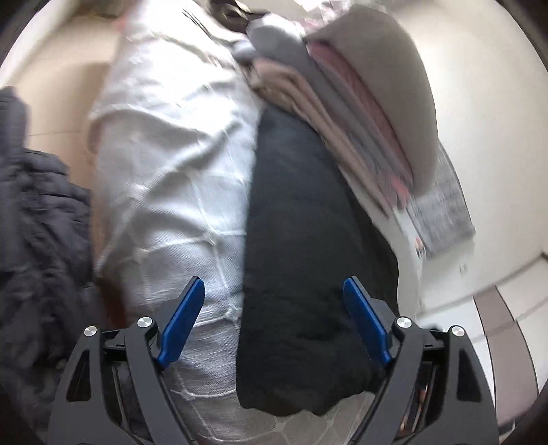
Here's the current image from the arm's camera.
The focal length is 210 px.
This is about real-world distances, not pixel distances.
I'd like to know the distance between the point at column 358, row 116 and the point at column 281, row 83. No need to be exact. 26 centimetres
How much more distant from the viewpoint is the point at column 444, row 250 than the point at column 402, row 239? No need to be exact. 43 centimetres
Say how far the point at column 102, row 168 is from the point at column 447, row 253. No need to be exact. 238 centimetres
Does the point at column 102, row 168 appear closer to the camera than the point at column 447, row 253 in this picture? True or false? True
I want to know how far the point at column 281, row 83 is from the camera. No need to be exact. 43 centimetres
